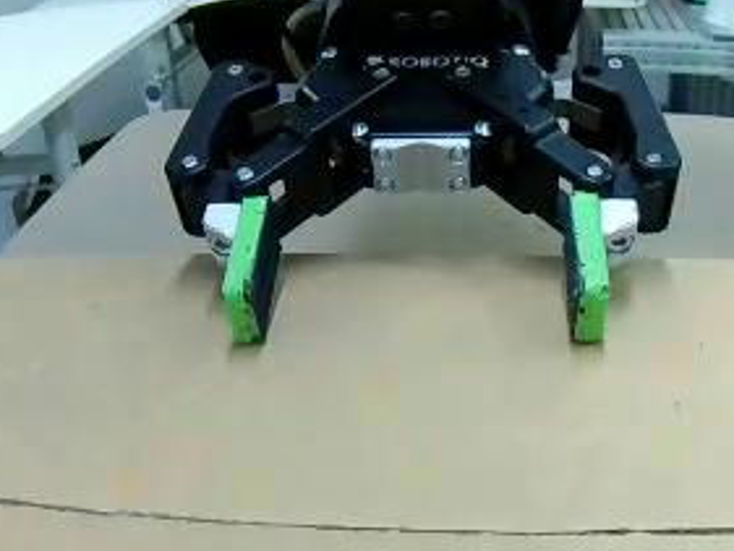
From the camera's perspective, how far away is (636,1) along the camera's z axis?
154.7 cm

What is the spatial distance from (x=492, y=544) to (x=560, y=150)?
0.435ft

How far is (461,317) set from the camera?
0.264 meters

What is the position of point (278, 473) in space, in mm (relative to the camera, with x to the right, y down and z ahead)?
(-19, 43, 201)

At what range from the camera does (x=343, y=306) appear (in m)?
0.271

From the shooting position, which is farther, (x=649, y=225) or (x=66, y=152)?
(x=66, y=152)

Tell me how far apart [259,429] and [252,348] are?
0.039 metres

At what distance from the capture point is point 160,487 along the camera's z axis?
19.8 cm

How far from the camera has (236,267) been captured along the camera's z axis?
25.2 centimetres

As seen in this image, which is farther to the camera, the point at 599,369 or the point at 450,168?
the point at 450,168

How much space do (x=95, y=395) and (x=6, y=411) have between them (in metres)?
0.023

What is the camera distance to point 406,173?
0.291 metres

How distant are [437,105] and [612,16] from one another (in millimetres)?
1466

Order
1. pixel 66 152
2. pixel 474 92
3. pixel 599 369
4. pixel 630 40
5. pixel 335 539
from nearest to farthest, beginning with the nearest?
pixel 335 539 → pixel 599 369 → pixel 474 92 → pixel 66 152 → pixel 630 40

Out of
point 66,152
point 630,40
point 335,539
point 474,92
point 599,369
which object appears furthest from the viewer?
point 630,40

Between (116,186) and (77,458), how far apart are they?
0.461 metres

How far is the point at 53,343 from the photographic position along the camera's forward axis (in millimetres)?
253

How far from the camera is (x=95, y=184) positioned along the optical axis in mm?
654

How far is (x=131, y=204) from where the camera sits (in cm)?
61.1

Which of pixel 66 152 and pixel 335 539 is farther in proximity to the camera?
pixel 66 152

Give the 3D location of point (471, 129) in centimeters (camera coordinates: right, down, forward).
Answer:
(3.2, -4.5, 28.8)

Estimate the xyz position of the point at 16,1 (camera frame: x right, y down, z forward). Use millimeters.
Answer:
(-837, -682, 2138)

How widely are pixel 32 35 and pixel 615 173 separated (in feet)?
3.509
